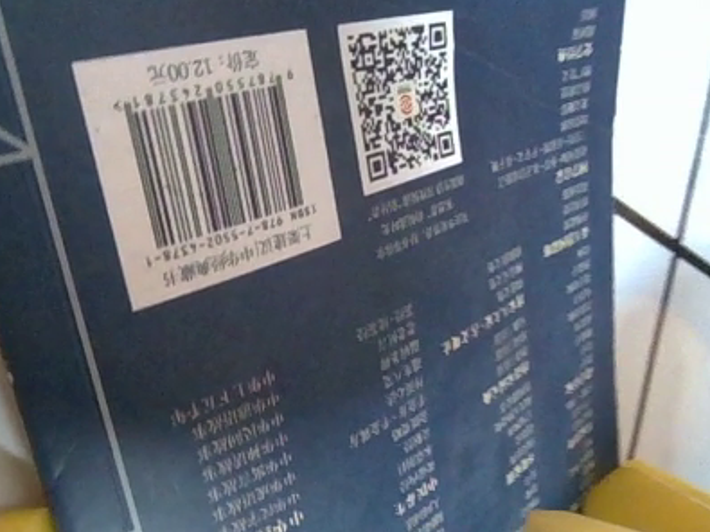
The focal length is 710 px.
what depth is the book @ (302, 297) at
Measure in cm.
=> It's roughly 9.9 cm from the lens.
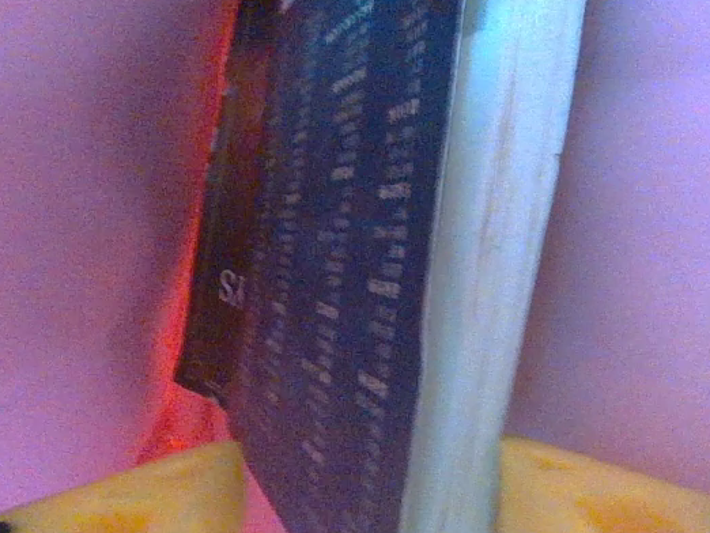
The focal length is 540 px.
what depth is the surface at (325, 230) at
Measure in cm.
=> It's roughly 11.3 cm from the lens.
